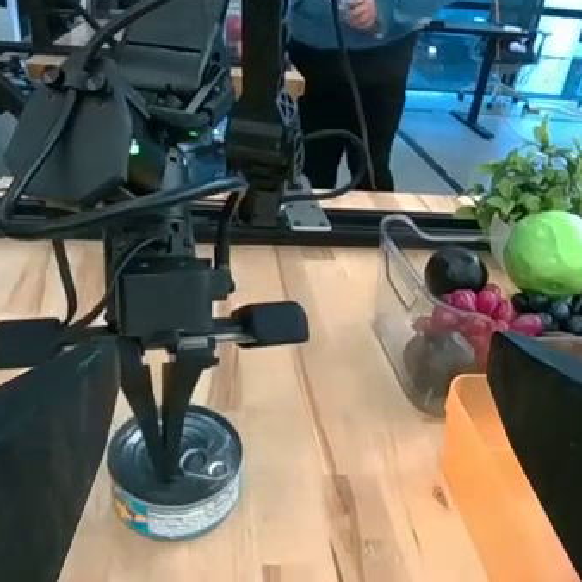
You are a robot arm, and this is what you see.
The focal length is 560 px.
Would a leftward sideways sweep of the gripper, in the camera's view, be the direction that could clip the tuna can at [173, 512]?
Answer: Yes.
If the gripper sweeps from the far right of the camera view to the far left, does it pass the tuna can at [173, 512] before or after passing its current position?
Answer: After.
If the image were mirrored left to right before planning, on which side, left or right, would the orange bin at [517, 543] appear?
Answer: Left.
